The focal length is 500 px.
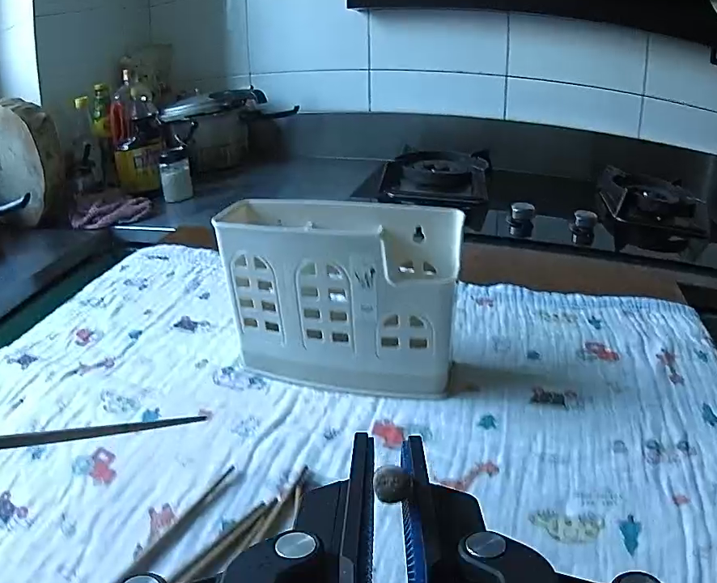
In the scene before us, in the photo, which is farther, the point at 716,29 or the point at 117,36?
the point at 117,36

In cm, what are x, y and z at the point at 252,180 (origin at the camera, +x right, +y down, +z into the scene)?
(-23.9, -24.9, 108.5)

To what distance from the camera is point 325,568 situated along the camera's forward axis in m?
0.075

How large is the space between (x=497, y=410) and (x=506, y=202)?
0.610 meters

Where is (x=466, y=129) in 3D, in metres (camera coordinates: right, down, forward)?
(0.251, -0.384, 1.118)

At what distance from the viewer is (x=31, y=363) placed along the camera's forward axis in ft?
1.509

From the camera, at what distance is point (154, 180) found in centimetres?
101.7

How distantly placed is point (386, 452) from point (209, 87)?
48.71 inches

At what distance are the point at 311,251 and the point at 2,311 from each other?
63.2cm

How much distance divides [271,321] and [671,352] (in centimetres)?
39.6

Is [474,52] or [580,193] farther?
[474,52]

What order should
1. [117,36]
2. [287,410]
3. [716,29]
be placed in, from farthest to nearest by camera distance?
[117,36] > [716,29] > [287,410]

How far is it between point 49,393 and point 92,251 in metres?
0.523

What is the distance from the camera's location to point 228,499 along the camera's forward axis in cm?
31.4

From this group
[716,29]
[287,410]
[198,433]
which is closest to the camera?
[198,433]

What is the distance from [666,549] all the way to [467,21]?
1.107m

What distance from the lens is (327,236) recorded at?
0.356 m

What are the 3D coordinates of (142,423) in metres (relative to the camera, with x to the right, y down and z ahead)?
(-0.182, 0.108, 0.382)

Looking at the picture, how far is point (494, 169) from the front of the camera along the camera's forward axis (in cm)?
113.2

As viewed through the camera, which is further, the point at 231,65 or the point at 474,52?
the point at 231,65

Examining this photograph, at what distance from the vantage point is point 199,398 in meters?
0.412

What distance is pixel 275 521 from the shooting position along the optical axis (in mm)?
295

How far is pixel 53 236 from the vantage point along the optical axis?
2.878ft
